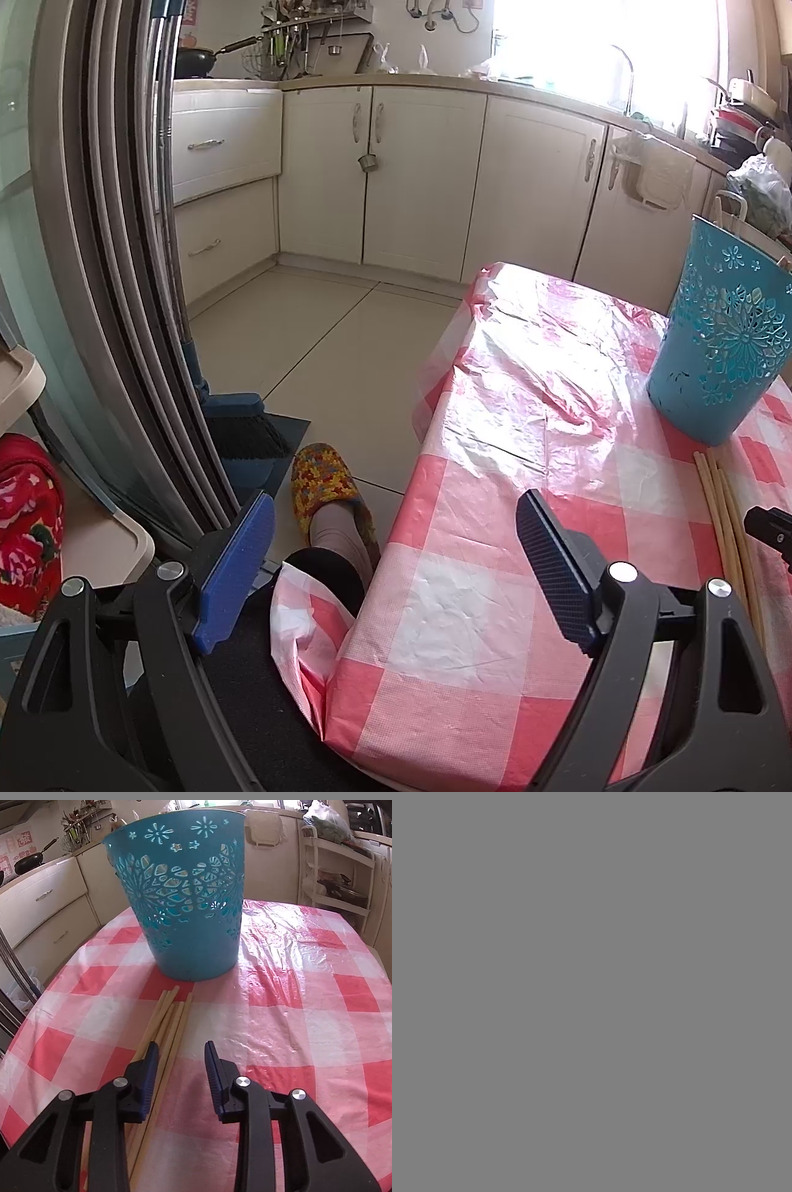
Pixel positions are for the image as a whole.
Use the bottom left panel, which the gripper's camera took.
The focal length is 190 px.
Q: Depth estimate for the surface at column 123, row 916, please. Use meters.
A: About 0.359 meters.
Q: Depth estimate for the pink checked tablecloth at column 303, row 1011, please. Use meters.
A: About 0.150 meters.
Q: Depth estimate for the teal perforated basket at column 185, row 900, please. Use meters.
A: About 0.124 meters.
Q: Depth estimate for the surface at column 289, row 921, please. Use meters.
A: About 0.266 meters.
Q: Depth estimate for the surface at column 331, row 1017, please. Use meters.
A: About 0.140 meters.
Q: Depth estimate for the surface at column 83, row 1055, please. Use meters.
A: About 0.143 meters.
